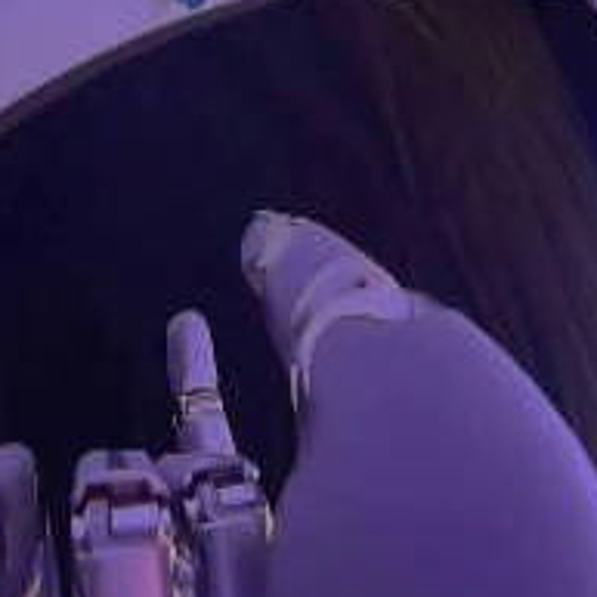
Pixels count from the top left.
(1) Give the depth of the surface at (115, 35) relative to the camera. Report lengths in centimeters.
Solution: 25.2 cm.
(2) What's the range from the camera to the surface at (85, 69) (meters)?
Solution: 0.250 m.
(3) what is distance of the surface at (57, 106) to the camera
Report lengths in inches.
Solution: 10.1 in.
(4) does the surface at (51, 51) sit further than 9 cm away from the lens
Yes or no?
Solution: Yes.
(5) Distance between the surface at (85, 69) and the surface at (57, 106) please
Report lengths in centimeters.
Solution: 2.9 cm.
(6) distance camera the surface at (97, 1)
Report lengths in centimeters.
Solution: 21.3 cm.
